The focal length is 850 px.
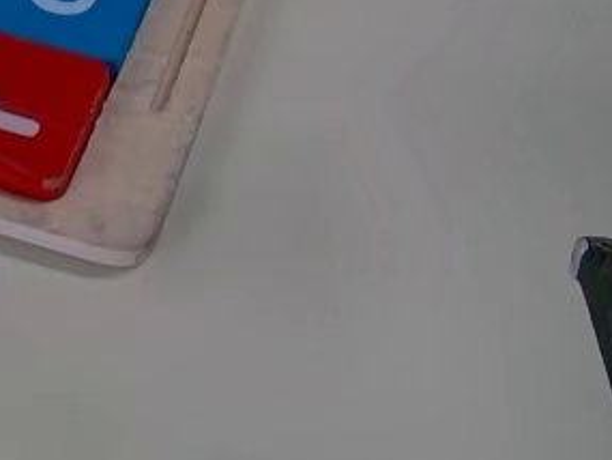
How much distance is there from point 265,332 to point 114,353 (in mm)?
27

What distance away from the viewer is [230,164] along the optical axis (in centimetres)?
16.6

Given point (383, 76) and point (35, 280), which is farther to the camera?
point (383, 76)

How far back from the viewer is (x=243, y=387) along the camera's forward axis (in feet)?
0.477

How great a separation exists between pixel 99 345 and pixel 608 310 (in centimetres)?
8.2

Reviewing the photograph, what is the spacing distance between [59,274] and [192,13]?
65 millimetres

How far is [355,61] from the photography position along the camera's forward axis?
7.30 inches

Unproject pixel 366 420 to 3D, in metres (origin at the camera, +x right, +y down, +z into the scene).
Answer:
(0.010, 0.032, 0.147)

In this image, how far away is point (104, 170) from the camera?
154 mm

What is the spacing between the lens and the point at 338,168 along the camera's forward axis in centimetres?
17.1

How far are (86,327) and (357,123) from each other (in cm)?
7.0

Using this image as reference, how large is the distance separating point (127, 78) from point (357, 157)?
49mm

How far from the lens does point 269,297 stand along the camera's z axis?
6.08 inches

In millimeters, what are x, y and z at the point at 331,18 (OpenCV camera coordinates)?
(5, -47, 190)

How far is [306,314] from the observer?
6.08 inches

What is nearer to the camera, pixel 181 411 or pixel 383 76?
pixel 181 411

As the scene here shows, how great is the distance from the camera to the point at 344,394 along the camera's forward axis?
0.149 metres

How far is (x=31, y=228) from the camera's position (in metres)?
0.146

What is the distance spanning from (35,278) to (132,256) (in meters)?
0.017

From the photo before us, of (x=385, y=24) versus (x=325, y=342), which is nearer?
(x=325, y=342)

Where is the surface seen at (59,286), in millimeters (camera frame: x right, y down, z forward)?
(-43, 10, 146)
